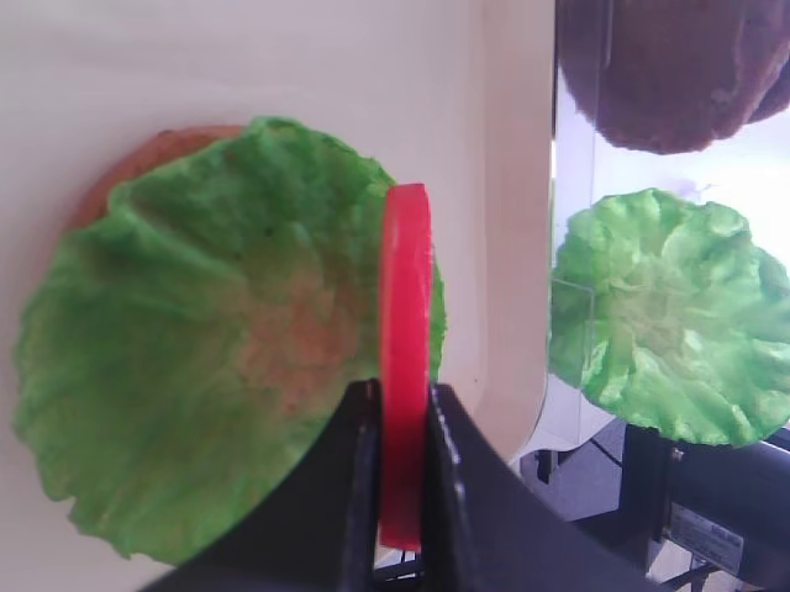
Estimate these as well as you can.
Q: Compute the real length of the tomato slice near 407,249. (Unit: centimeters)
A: 7
